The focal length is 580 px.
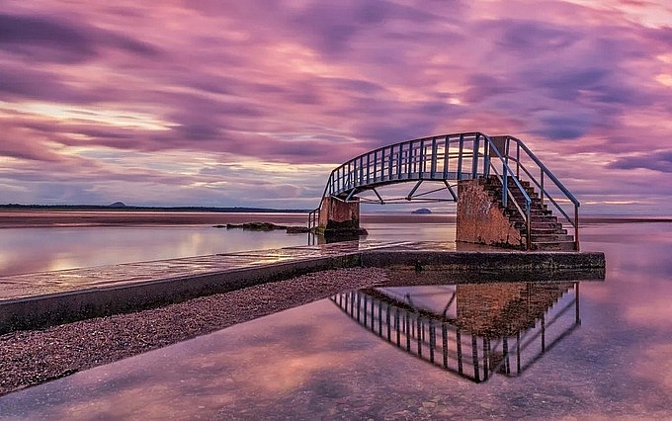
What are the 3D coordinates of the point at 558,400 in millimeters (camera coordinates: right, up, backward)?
(1356, -1158, -3549)

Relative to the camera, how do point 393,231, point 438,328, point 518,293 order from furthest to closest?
point 393,231 → point 518,293 → point 438,328

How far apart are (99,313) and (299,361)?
2.39m

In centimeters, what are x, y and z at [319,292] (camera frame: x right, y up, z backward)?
(-23, -115, -820)

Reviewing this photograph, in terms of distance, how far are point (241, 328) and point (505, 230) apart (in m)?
8.53

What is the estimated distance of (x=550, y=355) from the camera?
15.4ft

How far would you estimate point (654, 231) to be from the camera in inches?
1375

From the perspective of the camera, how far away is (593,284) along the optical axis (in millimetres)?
9453

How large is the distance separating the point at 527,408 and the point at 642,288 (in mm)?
6832

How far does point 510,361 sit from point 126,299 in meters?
3.82

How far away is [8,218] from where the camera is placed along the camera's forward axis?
56.6 metres

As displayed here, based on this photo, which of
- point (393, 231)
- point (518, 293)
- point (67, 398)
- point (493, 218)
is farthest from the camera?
point (393, 231)

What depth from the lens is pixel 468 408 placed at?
134 inches

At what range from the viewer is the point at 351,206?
27.7 m

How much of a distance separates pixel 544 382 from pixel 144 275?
16.0 feet

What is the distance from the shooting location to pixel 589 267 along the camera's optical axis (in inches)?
436

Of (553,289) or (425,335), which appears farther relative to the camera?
(553,289)

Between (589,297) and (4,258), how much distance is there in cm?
1412

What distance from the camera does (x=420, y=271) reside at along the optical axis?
35.7ft

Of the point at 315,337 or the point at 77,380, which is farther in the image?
the point at 315,337

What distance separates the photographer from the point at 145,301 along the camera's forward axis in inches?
244

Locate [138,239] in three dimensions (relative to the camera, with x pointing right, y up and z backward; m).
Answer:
(-8.47, -1.25, -25.05)
